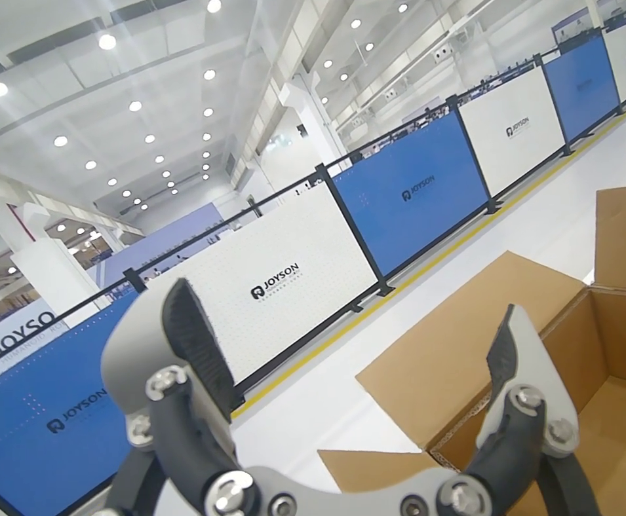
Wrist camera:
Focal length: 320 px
Point (514, 243) has a depth from the camera of 2.17 m.
Point (24, 395) has a depth from the camera of 1.89 m.
Point (71, 425) has a depth from the camera of 1.96 m.
Point (23, 485) has a depth from the camera of 1.84 m.
Point (33, 121) has a depth from the camera of 8.78 m.
Point (475, 147) has a depth from the camera of 2.91 m.
In this image, the depth of point (340, 124) is roughly 12.07 m.
